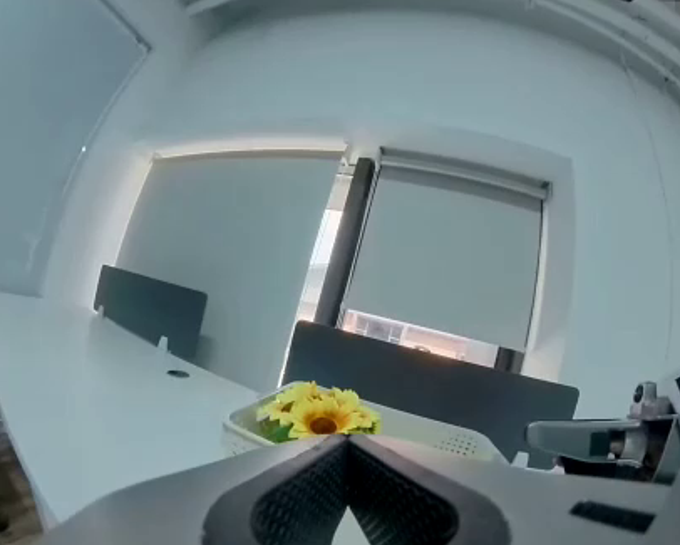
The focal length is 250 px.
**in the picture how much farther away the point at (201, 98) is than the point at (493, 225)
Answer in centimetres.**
27.0 centimeters

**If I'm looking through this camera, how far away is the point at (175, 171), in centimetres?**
125.9 centimeters

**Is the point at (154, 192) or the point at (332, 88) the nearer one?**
The point at (332, 88)

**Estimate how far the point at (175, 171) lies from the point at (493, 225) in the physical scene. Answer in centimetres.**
158.5 centimeters

